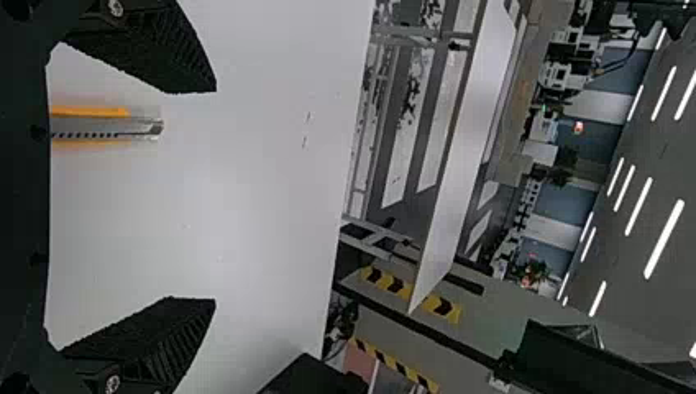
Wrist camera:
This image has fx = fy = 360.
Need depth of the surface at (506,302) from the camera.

105.3 in

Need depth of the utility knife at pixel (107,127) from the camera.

11.4 in

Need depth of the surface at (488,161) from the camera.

243.1 in

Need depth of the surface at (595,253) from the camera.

324.5 in

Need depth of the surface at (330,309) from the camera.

100.2 in

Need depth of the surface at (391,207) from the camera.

115.9 in

